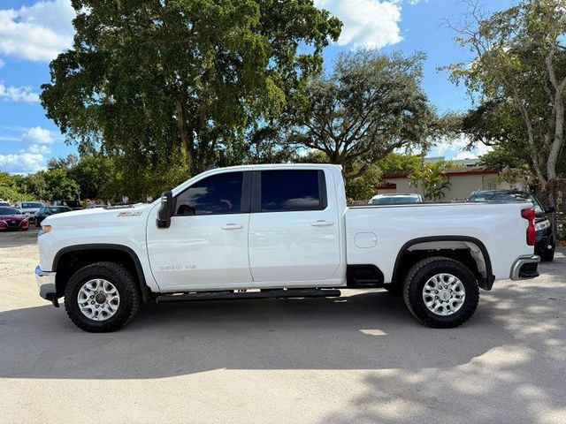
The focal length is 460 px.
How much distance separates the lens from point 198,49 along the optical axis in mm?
19625

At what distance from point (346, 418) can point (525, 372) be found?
1949 mm

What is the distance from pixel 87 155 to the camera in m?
25.5

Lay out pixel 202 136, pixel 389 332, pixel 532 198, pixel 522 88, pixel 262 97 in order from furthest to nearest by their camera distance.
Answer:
pixel 202 136
pixel 262 97
pixel 522 88
pixel 532 198
pixel 389 332

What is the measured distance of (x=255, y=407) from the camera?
3707 mm

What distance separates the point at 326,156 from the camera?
34.7 metres

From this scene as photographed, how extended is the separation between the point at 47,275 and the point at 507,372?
5.26 meters

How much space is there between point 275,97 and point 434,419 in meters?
19.3

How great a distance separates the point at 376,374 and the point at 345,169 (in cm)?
3010

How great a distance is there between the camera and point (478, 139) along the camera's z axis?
2797 centimetres

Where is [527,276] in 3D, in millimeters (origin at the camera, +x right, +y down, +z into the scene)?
(2991, 795, 5609)

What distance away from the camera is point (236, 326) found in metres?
5.91

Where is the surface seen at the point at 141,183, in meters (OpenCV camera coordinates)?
(-7.93, -1.61, 25.62)

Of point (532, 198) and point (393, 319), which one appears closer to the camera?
point (393, 319)

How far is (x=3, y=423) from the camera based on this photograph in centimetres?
352

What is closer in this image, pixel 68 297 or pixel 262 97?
pixel 68 297

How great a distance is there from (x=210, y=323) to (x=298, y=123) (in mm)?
23816

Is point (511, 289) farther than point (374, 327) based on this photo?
Yes

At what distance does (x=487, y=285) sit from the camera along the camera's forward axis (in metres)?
5.71

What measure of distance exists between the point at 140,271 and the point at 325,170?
2637 mm

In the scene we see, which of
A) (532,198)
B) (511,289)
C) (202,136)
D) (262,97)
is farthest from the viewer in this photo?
(202,136)

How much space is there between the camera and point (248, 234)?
556 cm

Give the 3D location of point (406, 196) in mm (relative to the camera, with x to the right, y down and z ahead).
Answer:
(4115, -516, 15297)
